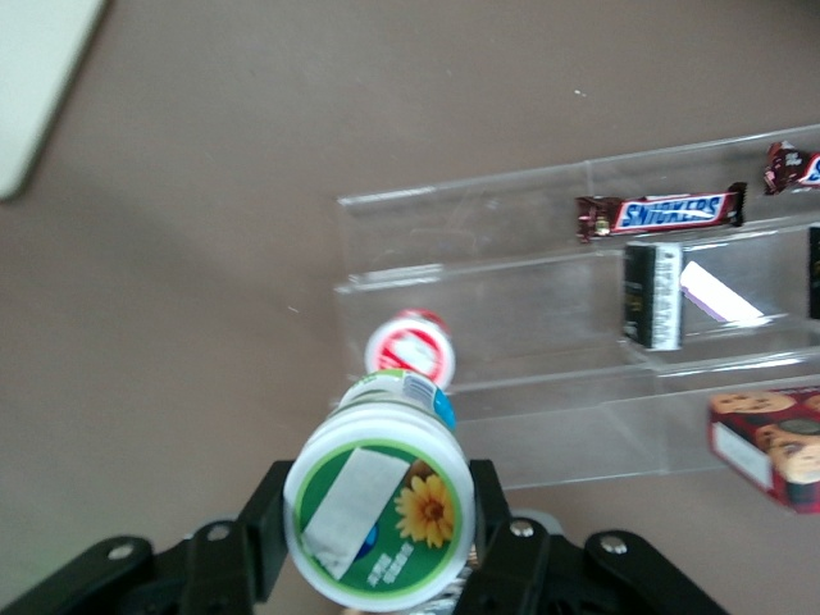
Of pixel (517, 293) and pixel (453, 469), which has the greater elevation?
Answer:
pixel (453, 469)
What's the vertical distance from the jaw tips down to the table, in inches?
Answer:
13.5 inches
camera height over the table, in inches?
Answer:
19.3 inches
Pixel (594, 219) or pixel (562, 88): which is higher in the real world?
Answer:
pixel (594, 219)
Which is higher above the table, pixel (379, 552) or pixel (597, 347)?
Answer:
pixel (379, 552)
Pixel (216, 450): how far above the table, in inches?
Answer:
0.0 inches
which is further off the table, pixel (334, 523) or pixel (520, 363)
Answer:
pixel (334, 523)
